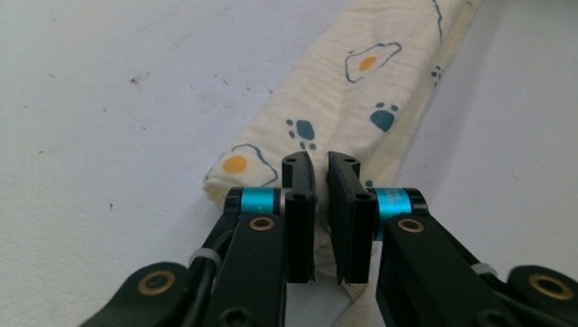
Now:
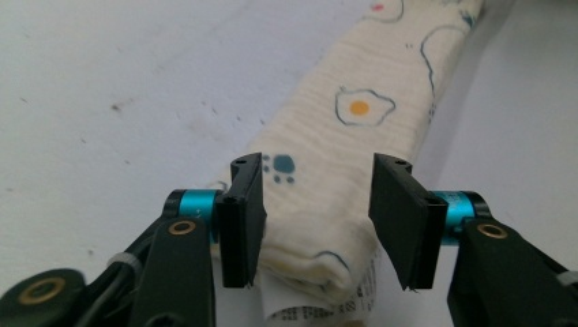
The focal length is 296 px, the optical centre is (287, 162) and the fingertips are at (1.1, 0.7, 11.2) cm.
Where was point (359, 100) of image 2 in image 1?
[367, 57]
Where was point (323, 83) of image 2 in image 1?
[333, 49]
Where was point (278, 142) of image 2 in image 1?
[298, 105]
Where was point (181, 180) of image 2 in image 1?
[195, 144]
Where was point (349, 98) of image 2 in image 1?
[358, 59]
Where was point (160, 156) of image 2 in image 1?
[174, 122]
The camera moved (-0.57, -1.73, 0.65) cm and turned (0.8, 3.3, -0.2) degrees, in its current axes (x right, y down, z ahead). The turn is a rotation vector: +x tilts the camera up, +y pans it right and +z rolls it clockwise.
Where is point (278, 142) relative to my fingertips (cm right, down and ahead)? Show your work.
Match in image 1: (298, 105)
Lens distortion: small
With the camera's turn undone = (298, 105) rotated by (-0.8, -3.3, 0.2) degrees = (281, 109)
Shift in y = 109 - 142 = -33 px
Pixels from centre = 109 - 162 = -53 px
Depth = (focal length * move down - pixels from centre * move ahead) / shift = (296 * (-1.73) - (-53) * 0.65) / (-33) = (-512.08 - (-34.45)) / (-33) = -477.63 / (-33) = 14.5 cm
Right of the camera = (x - centre x) * depth / focal length = (278 - 287) * 14.5 / 296 = -0.4 cm
Down from the camera = (y - centre y) * depth / focal length = (142 - 162) * 14.5 / 296 = -1.0 cm
Offset = (right, down, depth) - fingertips = (-0.4, -1.0, 14.5) - (1.1, 0.7, 11.2) = (-1.5, -1.7, 3.3) cm
Would closing now pinch that exact spot? no
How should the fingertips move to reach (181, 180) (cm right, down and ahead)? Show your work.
Match in image 1: (195, 144)
Lens distortion: small
With the camera's turn undone = (195, 144) rotated by (-0.8, -3.3, 0.2) degrees = (176, 147)
Shift in y = 147 - 180 = -33 px
Pixels from centre = 147 - 162 = -15 px
Depth = (focal length * move down - pixels from centre * move ahead) / shift = (296 * (-1.73) - (-15) * 0.65) / (-33) = (-512.08 - (-9.75)) / (-33) = -502.33 / (-33) = 15.2 cm
Right of the camera = (x - centre x) * depth / focal length = (181 - 287) * 15.2 / 296 = -5.4 cm
Down from the camera = (y - centre y) * depth / focal length = (180 - 162) * 15.2 / 296 = 0.9 cm
Offset = (right, down, depth) - fingertips = (-5.4, 0.9, 15.2) - (1.1, 0.7, 11.2) = (-6.5, 0.2, 4.0) cm
Would closing now pinch that exact spot? no
